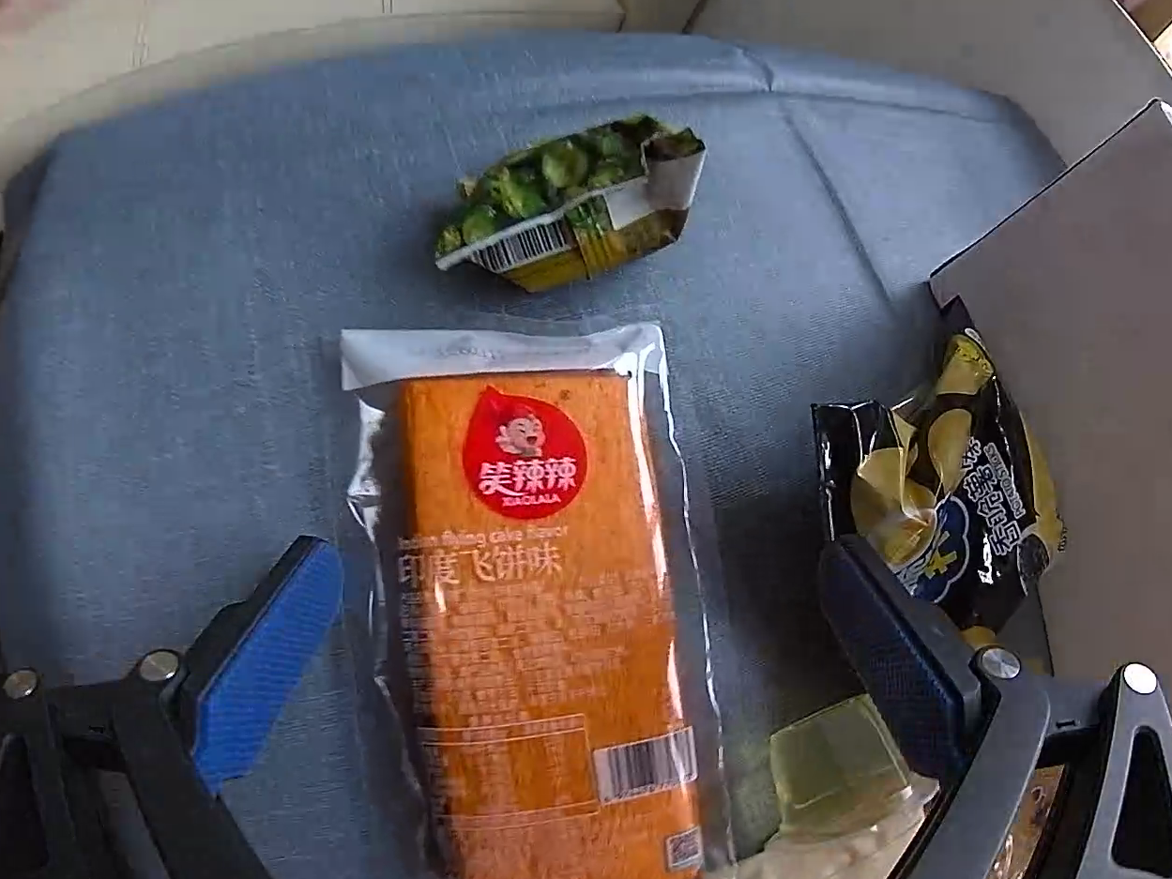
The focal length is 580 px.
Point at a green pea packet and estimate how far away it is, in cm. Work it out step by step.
Position in the image: (582, 204)
Edge pixels: (436, 246), (700, 171)
Size in the image = √((700 − 436)² + (246 − 171)²) = 274 px
Physical size ≈ 6.3 cm
Distance from the camera = focal length × physical size / size in the image = 580 × 6.3 / 274 = 13.3 cm
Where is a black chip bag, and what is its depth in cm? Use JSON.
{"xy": [947, 488], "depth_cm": 12.8}
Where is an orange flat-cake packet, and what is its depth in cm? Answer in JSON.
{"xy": [555, 734], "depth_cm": 9.6}
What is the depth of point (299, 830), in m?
0.090
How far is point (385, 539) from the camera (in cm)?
11.9
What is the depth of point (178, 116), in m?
0.141
